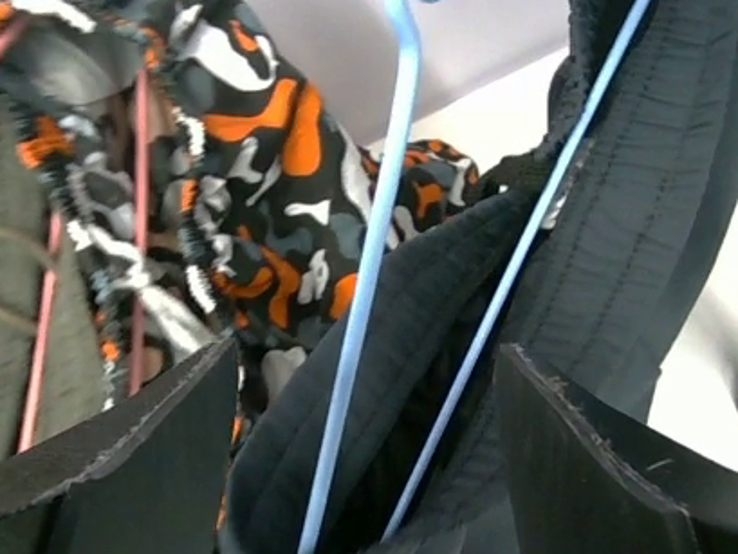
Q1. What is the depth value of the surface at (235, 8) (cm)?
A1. around 30.7 cm

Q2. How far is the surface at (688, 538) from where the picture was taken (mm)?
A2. around 67 mm

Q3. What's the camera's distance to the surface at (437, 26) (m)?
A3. around 0.539 m

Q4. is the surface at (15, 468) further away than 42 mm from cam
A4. yep

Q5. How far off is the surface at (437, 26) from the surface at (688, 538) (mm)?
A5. around 520 mm

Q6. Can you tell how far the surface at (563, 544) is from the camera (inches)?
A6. around 4.1 in

